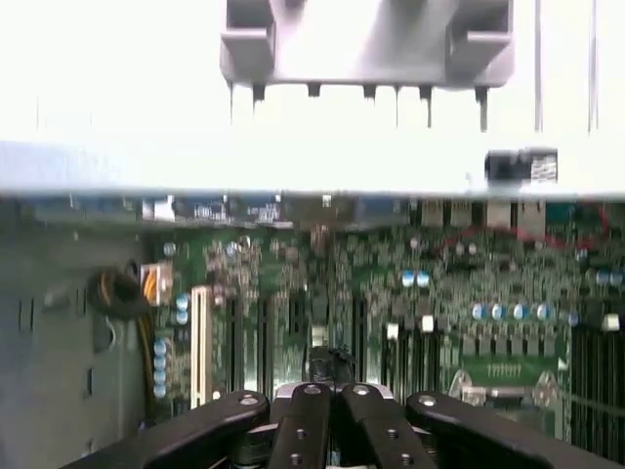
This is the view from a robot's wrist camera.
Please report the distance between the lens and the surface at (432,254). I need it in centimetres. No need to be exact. Roughly 25 cm
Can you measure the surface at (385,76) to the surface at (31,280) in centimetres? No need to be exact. Roughly 24 cm
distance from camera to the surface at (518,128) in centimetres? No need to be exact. Roughly 27 cm
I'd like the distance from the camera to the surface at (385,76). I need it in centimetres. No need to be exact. Roughly 27 cm
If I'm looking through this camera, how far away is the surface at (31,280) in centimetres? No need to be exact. Roughly 16 cm
